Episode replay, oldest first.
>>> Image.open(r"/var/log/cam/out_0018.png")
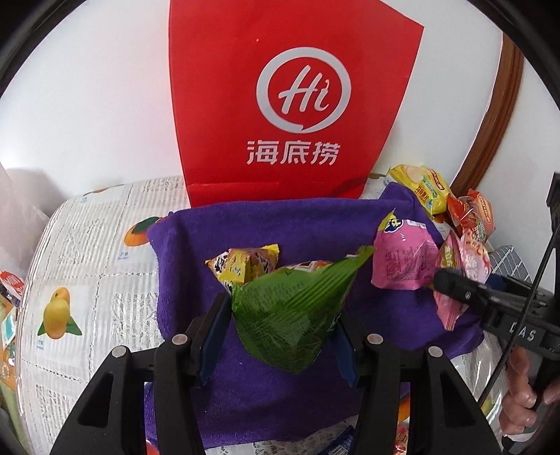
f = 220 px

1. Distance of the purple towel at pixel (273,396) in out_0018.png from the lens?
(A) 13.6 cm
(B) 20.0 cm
A
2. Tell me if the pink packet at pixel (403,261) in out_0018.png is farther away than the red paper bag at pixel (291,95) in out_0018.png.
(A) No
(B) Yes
B
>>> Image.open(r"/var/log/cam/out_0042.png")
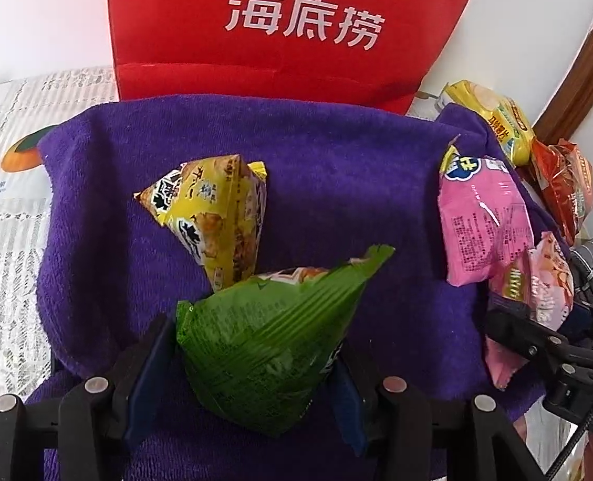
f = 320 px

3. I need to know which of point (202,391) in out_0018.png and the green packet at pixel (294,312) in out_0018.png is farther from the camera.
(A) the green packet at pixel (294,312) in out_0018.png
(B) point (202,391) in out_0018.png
B
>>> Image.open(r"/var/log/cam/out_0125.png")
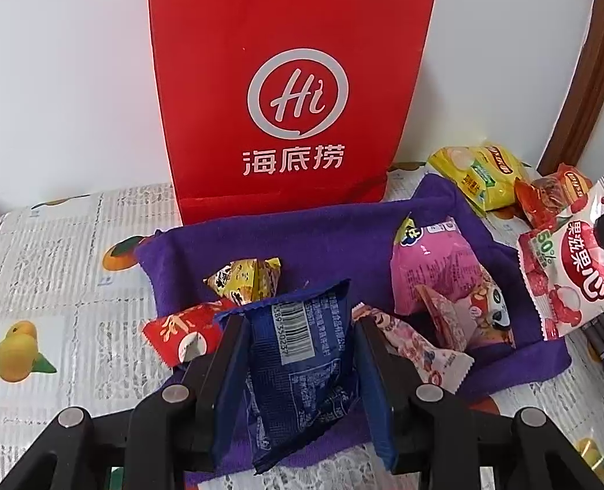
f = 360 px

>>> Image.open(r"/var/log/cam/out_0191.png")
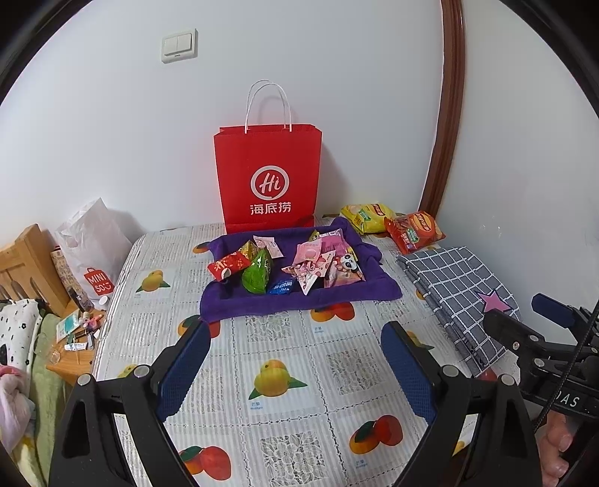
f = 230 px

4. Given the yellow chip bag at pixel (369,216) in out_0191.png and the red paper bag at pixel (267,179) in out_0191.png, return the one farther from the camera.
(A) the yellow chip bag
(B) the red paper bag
A
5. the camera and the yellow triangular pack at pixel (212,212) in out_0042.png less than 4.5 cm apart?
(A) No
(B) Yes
A
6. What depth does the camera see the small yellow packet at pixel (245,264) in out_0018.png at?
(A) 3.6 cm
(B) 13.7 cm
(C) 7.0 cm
B
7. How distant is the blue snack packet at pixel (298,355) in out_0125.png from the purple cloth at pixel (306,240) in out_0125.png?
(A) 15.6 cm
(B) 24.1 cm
B
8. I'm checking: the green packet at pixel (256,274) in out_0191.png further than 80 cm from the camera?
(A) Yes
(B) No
B
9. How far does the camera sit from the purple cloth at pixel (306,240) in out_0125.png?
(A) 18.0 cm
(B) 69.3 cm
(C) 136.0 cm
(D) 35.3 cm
D
